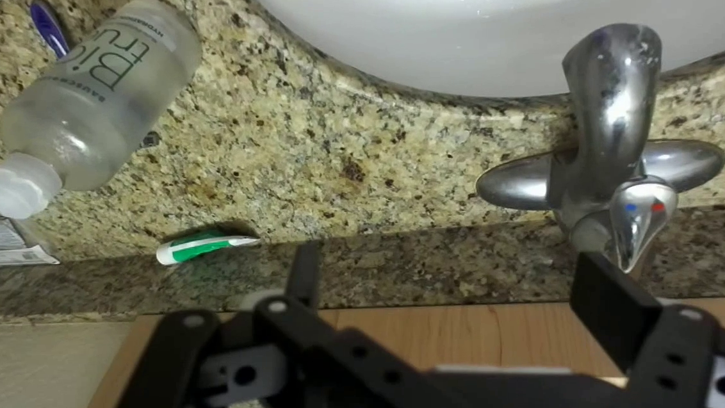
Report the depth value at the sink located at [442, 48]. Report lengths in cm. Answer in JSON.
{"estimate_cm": 32.6}

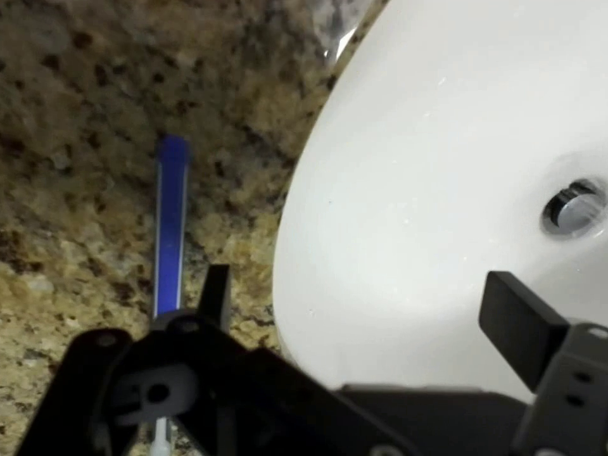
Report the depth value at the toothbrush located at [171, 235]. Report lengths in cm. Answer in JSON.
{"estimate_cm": 18.6}

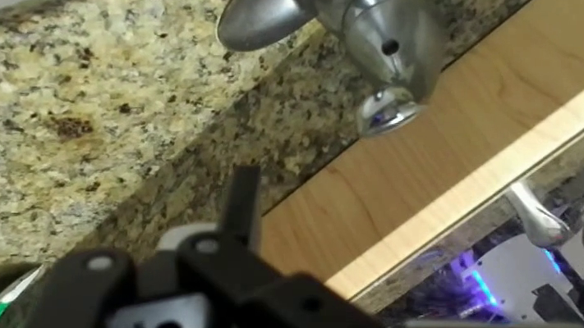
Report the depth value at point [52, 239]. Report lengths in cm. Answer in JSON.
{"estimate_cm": 43.6}

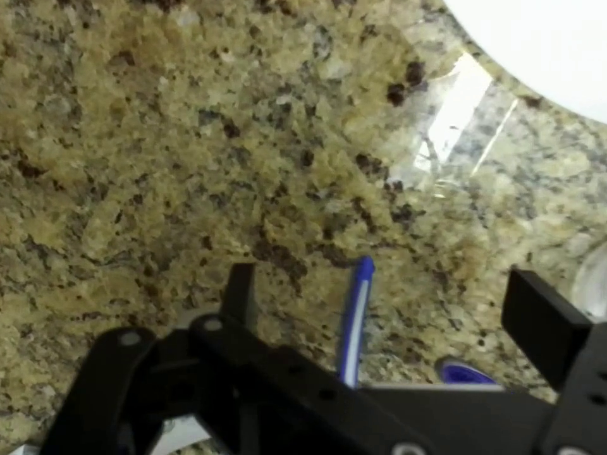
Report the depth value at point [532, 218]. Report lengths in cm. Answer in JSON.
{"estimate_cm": 21.4}

